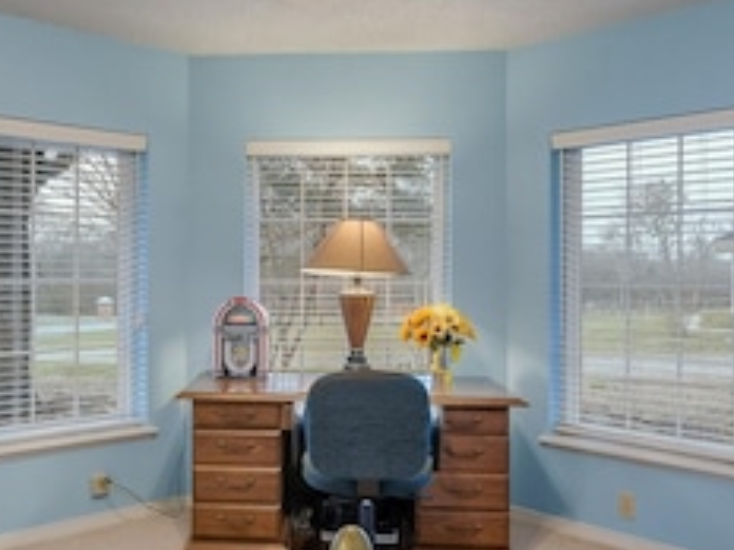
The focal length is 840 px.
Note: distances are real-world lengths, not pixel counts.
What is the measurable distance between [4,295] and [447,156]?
7.74 ft

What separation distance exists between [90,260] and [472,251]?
1983mm

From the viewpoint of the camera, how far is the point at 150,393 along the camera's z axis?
4.26 meters

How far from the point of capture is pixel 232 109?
4415 millimetres

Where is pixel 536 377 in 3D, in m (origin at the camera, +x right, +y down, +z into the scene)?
(0.82, 0.52, 4.41)

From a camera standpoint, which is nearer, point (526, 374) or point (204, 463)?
point (204, 463)

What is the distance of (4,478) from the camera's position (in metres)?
3.69

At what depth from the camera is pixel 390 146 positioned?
4.46 meters

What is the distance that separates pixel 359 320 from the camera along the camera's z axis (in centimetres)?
397

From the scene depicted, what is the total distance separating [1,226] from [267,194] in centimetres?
140

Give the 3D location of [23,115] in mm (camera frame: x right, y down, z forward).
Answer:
(-1632, -753, 3745)

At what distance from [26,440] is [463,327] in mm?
2129

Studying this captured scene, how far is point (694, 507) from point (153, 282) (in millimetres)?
2731

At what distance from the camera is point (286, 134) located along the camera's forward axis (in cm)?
443

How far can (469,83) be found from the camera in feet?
14.8

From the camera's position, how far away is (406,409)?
124 inches

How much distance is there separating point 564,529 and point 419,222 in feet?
5.53

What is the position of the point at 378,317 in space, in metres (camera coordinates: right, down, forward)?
(0.02, 0.23, 4.54)

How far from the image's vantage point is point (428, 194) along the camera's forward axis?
4528 millimetres
